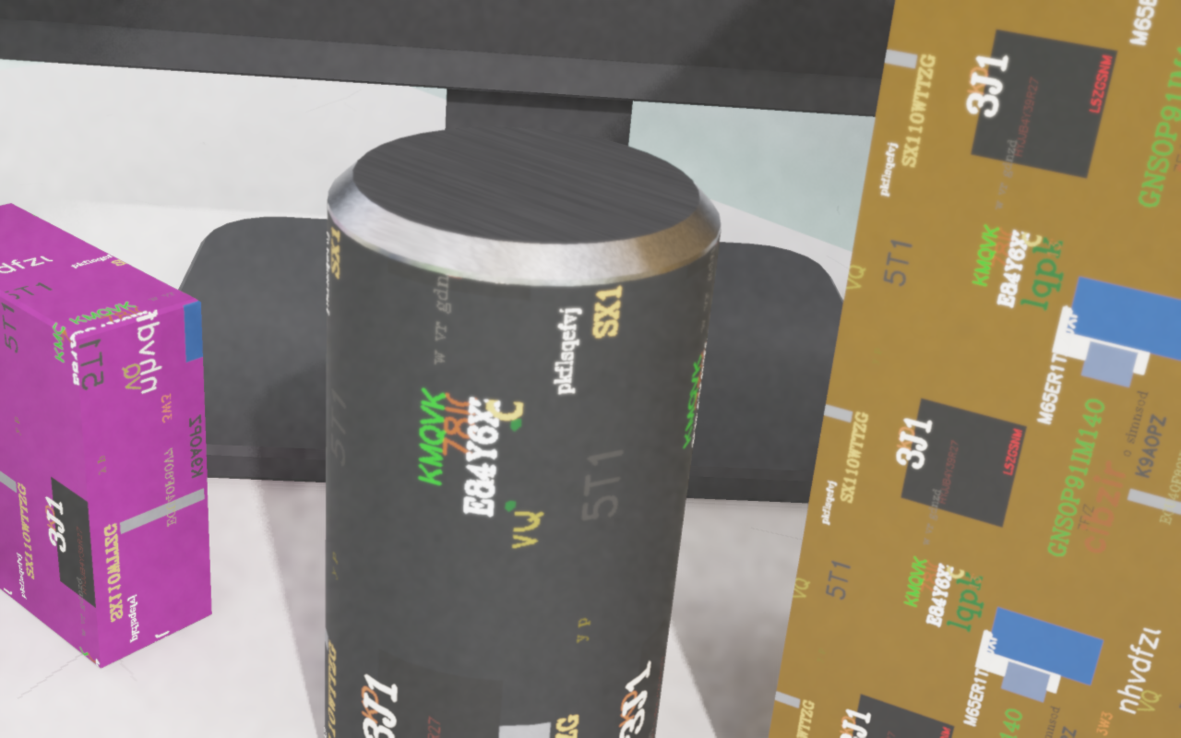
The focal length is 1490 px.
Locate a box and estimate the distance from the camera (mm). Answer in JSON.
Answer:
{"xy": [100, 444], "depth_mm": 293}

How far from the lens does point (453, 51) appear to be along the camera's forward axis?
420 millimetres

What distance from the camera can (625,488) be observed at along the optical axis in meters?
0.244

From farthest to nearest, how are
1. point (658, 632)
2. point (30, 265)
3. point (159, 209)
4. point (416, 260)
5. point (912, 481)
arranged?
1. point (159, 209)
2. point (30, 265)
3. point (658, 632)
4. point (912, 481)
5. point (416, 260)

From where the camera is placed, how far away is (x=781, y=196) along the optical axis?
0.689m

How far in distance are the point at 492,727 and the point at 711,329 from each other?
0.235m

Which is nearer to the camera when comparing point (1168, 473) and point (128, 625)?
point (1168, 473)

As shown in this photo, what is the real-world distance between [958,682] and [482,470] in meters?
0.092

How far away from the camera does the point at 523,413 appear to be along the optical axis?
0.231 meters

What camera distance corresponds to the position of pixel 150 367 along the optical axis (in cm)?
29.6

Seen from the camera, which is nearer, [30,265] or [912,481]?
[912,481]

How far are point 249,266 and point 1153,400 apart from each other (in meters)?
0.332

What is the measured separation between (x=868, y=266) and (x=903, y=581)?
0.056 metres

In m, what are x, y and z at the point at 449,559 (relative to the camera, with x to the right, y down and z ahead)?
(-0.023, 0.031, 0.244)

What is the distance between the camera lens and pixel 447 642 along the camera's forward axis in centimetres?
25.1

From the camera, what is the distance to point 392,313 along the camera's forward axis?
0.230 metres

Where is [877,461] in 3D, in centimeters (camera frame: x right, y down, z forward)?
(4.8, 1.5, 24.7)

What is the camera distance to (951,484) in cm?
24.3
